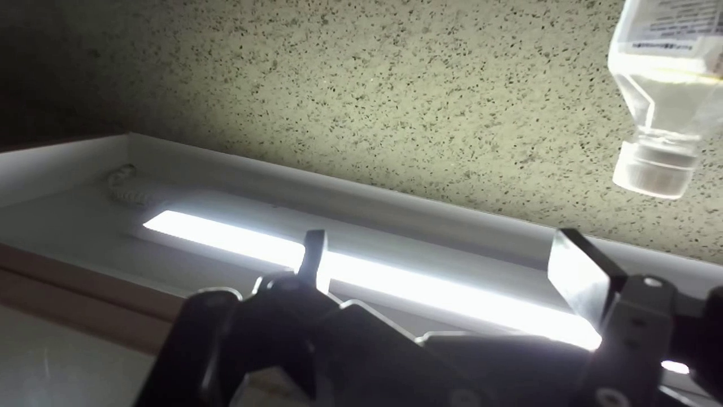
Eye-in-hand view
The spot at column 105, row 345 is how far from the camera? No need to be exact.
I'd estimate 19 centimeters.
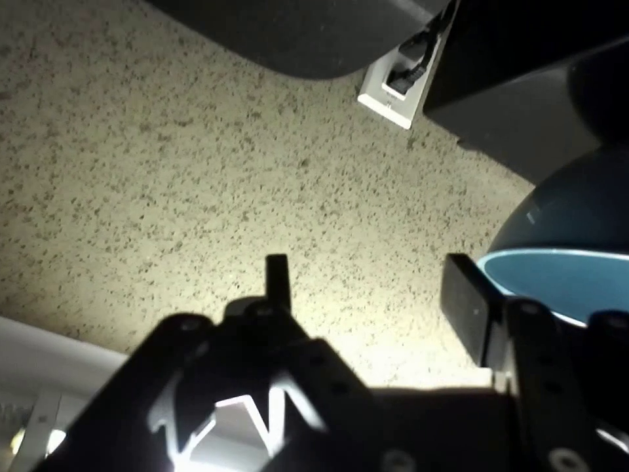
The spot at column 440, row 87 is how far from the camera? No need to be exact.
I'd estimate 46 centimeters.
